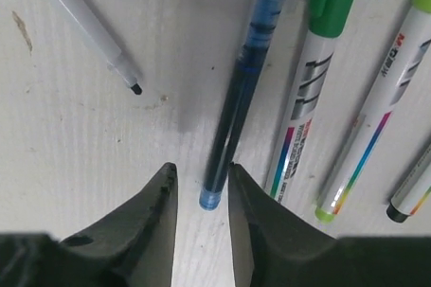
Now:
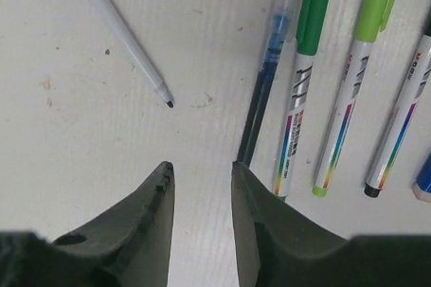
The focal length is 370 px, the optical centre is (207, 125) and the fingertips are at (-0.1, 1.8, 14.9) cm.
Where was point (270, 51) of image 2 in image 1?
[255, 29]
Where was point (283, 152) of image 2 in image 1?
[278, 173]
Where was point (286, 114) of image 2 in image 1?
[284, 123]
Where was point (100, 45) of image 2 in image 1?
out of view
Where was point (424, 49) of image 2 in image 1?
out of view
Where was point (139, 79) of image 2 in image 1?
[45, 68]
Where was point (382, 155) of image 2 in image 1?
[423, 174]
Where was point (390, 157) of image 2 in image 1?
out of view
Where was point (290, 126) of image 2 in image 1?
[290, 141]
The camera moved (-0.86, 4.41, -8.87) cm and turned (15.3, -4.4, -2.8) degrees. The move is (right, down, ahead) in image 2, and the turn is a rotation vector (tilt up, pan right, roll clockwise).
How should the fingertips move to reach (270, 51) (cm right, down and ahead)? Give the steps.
Same point in image 1: (255, 29)
Lens distortion: small
Without the rotation = (255, 29) rotated by (-15.3, 4.4, 2.8) degrees = (285, 132)
Shift in y = 132 − 51 = 81 px
Pixels from centre = 132 − 125 = 7 px
Depth = (focal length × move down − pixels from centre × move ahead) ÷ shift = (370 × 4.41 − 7 × (-8.87)) ÷ 81 = (1631.7 − (-62.09)) ÷ 81 = 1693.79 ÷ 81 = 20.9 cm
Right of the camera = (x − centre x) × depth ÷ focal length = (270 − 207) × 20.9 ÷ 370 = 3.6 cm
Down from the camera = (y − centre y) × depth ÷ focal length = (51 − 125) × 20.9 ÷ 370 = -4.2 cm
Offset = (right, down, depth) − fingertips = (3.6, -4.2, 20.9) − (-0.1, 1.8, 14.9) = (3.7, -6.0, 6.0) cm
Between the fingers? no
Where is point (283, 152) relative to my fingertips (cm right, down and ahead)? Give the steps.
Same point in image 1: (278, 173)
Lens distortion: small
Without the rotation = (278, 173) rotated by (-15.3, 4.4, 2.8) degrees = (310, 286)
Shift in y = 286 − 152 = 134 px
Pixels from centre = 286 − 125 = 161 px
Depth = (focal length × move down − pixels from centre × move ahead) ÷ shift = (370 × 4.41 − 161 × (-8.87)) ÷ 134 = (1631.7 − (-1428.07)) ÷ 134 = 3059.77 ÷ 134 = 22.8 cm
Right of the camera = (x − centre x) × depth ÷ focal length = (283 − 207) × 22.8 ÷ 370 = 4.7 cm
Down from the camera = (y − centre y) × depth ÷ focal length = (152 − 125) × 22.8 ÷ 370 = 1.7 cm
Offset = (right, down, depth) − fingertips = (4.7, 1.7, 22.8) − (-0.1, 1.8, 14.9) = (4.8, -0.1, 7.9) cm
Between the fingers? no
